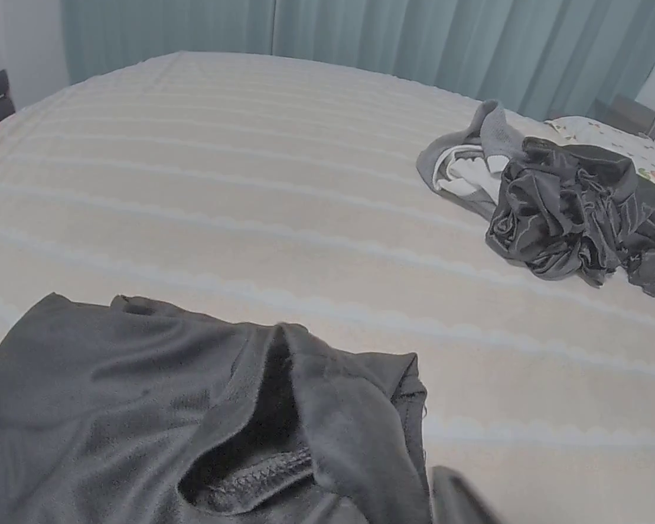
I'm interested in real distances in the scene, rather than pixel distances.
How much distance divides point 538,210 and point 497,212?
4.9 cm

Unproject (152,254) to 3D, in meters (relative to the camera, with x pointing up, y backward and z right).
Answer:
(0.010, -0.257, -0.150)

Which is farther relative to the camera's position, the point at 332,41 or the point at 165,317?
the point at 332,41

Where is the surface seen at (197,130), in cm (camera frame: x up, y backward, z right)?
(20.6, -46.9, -20.7)

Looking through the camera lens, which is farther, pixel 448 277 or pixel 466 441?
pixel 448 277

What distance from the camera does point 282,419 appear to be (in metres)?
0.12

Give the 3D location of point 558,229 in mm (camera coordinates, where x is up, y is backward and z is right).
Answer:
(40, -244, 218)

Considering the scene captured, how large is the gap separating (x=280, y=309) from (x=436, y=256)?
5.90 inches

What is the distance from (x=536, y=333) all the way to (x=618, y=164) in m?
0.26

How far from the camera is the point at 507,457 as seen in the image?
13.7cm

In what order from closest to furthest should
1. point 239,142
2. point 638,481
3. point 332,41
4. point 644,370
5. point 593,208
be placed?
point 638,481
point 644,370
point 593,208
point 239,142
point 332,41

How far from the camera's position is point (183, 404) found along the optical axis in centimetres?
13.4

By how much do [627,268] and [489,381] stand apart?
33.3cm

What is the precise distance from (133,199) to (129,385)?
0.820 ft

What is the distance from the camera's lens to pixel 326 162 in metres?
0.40

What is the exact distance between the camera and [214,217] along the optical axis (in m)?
0.30

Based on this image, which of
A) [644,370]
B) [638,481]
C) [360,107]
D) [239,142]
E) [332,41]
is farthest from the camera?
[332,41]

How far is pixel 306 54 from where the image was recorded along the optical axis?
4.473 ft

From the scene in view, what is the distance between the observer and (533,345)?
0.20 meters

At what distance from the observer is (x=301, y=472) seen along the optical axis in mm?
106

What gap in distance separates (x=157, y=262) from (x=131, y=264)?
0.03 metres

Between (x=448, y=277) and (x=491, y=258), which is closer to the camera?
(x=448, y=277)

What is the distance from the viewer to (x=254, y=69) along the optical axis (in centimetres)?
89.0
